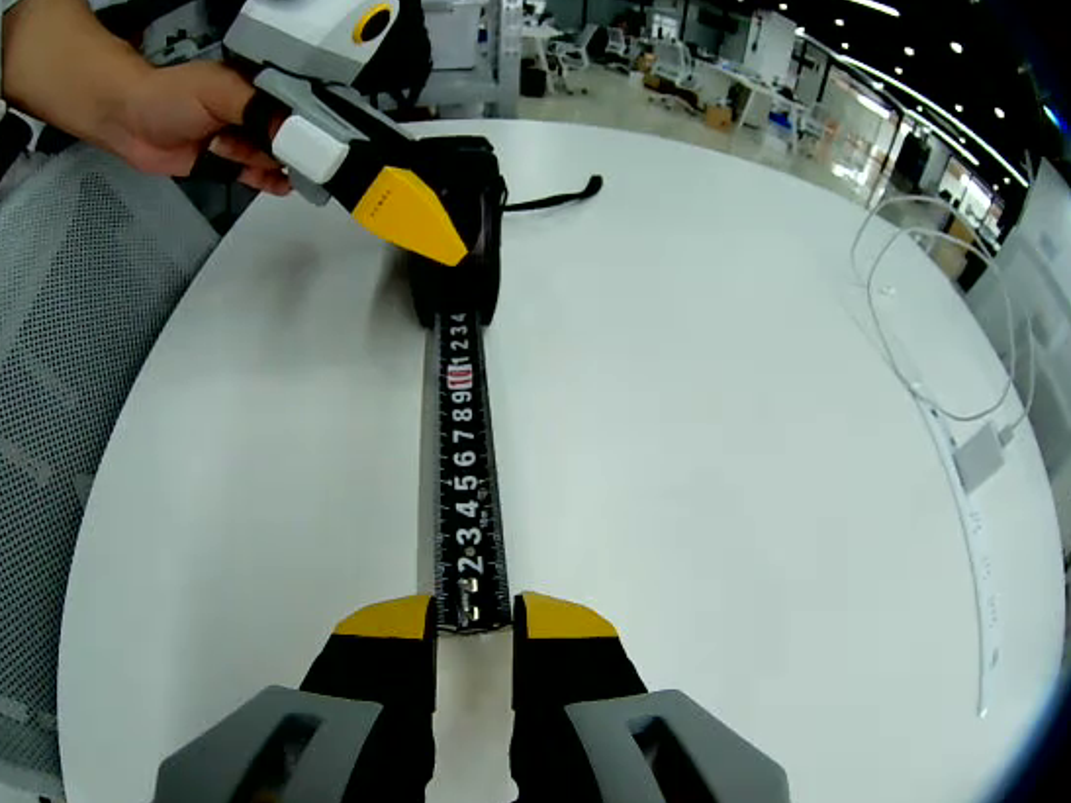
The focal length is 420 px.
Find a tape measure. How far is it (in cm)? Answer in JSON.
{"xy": [468, 547], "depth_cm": 11.6}
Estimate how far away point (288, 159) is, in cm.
14.2
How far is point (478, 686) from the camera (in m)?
0.117
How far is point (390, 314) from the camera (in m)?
0.225
